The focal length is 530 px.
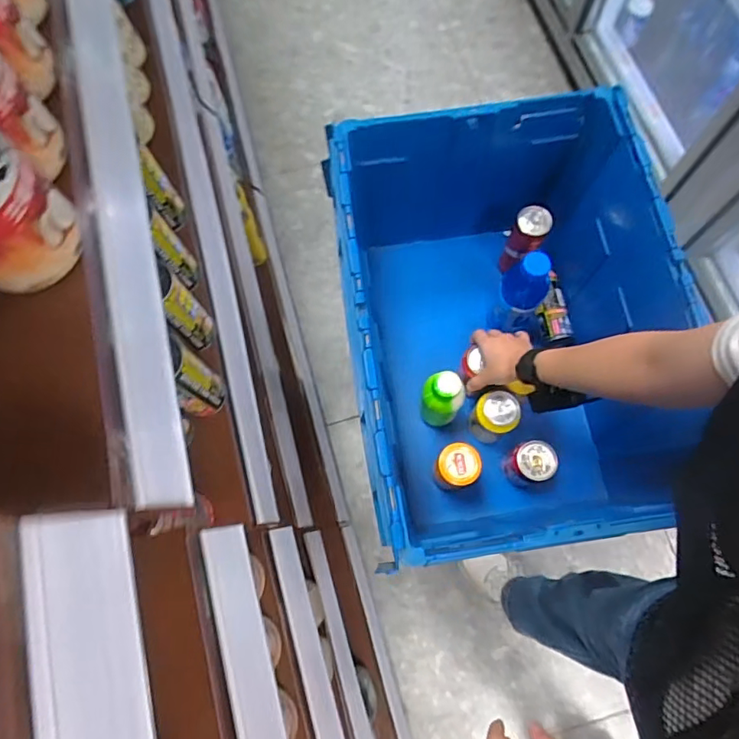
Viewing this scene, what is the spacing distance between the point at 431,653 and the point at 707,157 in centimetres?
120.4

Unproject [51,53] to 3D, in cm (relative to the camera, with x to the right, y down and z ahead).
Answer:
(-22.5, -22.3, 37.4)

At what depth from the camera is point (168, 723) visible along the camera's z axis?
0.339 metres

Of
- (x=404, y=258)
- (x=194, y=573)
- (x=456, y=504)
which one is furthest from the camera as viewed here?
(x=404, y=258)

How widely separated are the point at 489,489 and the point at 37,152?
0.747m

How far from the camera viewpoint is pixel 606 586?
0.847m

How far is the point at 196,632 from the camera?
366mm

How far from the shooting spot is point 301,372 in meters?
1.330

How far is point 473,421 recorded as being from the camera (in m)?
0.839

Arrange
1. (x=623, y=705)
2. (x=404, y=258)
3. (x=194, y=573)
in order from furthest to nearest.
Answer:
1. (x=623, y=705)
2. (x=404, y=258)
3. (x=194, y=573)

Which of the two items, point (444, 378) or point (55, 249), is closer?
point (55, 249)

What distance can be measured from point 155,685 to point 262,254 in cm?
107.9

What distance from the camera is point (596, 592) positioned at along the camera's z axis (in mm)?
849

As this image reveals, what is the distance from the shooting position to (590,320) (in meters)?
0.836

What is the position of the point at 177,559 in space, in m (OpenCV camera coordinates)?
(-0.133, 0.132, 0.366)

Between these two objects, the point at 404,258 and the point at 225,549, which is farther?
the point at 404,258

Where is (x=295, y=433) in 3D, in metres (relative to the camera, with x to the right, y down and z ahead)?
(-0.168, 0.145, 1.204)

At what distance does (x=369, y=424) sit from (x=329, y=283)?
2.967 ft

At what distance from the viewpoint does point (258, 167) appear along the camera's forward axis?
4.922 feet

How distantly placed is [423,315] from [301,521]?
17.95 inches

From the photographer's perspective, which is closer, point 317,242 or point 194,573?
point 194,573

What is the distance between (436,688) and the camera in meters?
1.164

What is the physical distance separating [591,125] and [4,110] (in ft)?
2.331
